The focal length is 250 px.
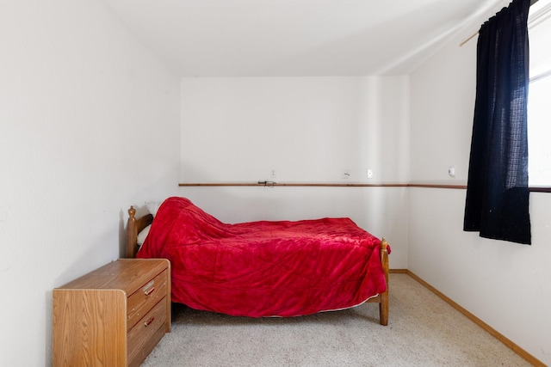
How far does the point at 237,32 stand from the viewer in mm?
2152

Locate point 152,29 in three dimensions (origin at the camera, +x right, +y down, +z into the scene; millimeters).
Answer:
(-1030, -1294, 2105)

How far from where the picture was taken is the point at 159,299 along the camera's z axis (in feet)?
5.53

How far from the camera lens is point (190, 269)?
1.85m

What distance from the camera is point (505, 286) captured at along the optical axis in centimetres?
173

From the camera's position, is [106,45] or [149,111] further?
[149,111]

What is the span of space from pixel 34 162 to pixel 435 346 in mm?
2605

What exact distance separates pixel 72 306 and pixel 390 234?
3.02m

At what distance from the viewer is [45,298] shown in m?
1.28

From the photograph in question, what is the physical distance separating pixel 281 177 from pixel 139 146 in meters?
1.59

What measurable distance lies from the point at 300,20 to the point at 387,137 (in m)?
1.76

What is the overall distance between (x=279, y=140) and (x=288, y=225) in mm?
1084

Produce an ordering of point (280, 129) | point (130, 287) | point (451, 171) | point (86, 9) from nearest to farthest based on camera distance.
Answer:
point (130, 287), point (86, 9), point (451, 171), point (280, 129)

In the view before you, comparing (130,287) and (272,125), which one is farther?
(272,125)

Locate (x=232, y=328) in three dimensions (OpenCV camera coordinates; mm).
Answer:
(-329, 1100, 1896)

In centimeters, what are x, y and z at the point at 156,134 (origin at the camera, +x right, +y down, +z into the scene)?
(-120, -49, 252)

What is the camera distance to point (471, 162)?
1.92 m

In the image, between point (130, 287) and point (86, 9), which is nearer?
point (130, 287)

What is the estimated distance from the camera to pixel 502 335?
174cm

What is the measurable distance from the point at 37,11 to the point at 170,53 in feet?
4.49

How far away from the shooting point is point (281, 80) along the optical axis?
123 inches

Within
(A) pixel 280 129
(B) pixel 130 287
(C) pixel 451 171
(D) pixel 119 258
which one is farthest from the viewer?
(A) pixel 280 129

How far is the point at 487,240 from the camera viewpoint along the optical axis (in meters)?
1.88
